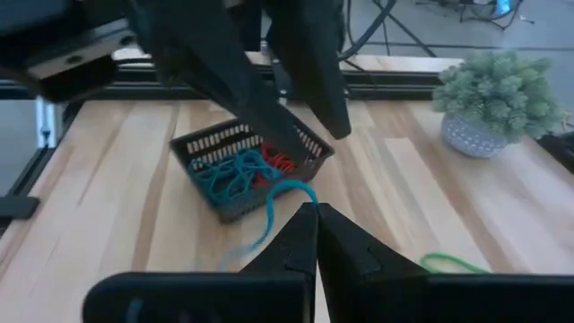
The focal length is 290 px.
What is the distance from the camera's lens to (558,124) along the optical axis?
1.183 feet

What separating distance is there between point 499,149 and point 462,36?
3374 millimetres

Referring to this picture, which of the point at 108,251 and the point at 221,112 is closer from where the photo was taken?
the point at 108,251

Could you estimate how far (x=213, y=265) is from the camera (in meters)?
0.28

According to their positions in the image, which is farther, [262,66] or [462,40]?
[462,40]

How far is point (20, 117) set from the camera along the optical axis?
0.40 m

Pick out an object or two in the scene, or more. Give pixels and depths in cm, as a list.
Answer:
- black bin (209,153): 35.7 cm

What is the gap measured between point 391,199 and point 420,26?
3.46 meters

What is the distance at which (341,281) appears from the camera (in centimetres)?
7.2

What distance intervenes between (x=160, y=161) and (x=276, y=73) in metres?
0.25

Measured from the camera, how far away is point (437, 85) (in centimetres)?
55.8

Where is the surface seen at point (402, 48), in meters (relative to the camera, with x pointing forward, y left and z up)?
(2.786, -1.092, 1.107)

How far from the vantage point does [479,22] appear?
134.92 inches

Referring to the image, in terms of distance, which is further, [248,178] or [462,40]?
[462,40]

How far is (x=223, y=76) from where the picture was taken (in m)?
0.11

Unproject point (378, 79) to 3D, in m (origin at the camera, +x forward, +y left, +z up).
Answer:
(0.551, -0.171, 0.160)

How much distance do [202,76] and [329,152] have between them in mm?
225

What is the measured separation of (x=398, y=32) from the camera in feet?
10.03
